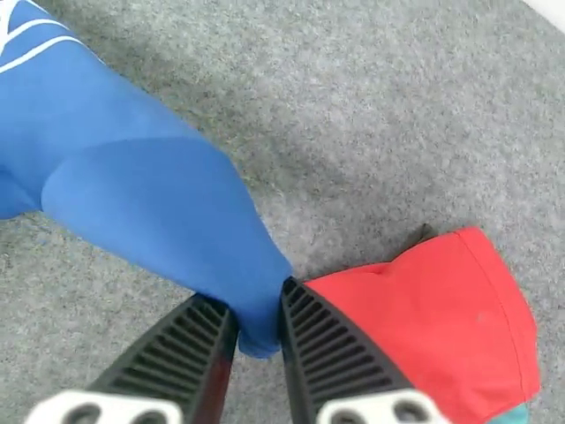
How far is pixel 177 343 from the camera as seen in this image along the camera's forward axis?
0.094 metres

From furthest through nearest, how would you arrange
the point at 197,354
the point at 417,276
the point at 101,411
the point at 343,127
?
the point at 343,127
the point at 417,276
the point at 197,354
the point at 101,411

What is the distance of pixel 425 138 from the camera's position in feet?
1.152

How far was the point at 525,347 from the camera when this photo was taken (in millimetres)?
305

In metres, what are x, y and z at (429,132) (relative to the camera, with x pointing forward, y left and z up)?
(0.352, -0.122, 0.071)

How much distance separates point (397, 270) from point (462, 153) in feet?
0.459

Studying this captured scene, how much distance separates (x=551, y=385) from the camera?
38.6cm

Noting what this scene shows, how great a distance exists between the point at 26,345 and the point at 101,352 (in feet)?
0.154

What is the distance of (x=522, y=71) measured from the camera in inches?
14.99

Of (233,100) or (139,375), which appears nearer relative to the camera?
(139,375)

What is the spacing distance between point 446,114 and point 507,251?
14.0cm

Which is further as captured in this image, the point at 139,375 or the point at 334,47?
the point at 334,47

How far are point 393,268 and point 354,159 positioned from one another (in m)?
0.096

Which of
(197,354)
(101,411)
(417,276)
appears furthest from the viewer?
(417,276)

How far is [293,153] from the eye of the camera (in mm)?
319

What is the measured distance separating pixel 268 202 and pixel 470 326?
178mm

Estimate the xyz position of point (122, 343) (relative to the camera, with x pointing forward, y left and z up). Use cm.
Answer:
(28.3, 12.0, -9.2)

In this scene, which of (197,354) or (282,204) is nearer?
(197,354)

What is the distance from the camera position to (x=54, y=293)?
27.1cm

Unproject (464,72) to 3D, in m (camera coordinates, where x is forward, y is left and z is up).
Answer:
(0.363, -0.157, 0.127)

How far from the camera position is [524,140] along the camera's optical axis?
38.1cm

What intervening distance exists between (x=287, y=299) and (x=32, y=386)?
0.246 metres

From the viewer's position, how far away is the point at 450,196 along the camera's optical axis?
358 mm
